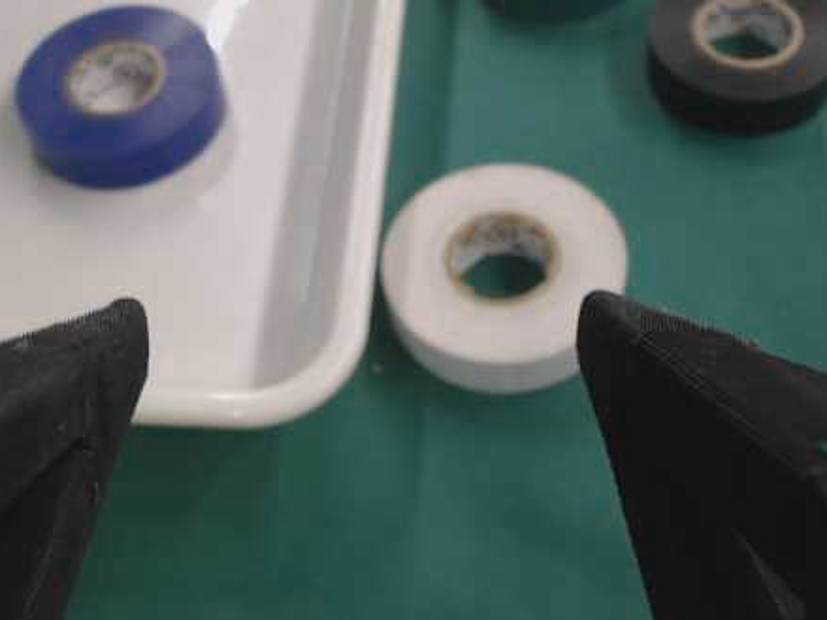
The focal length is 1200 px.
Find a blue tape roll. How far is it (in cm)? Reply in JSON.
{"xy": [121, 93], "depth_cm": 44.6}
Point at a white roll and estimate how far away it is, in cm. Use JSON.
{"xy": [481, 343], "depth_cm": 35.7}
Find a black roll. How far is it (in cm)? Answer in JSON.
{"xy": [765, 4], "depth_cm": 42.4}
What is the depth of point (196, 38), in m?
0.439
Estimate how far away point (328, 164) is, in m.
0.427
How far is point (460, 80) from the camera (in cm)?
44.4
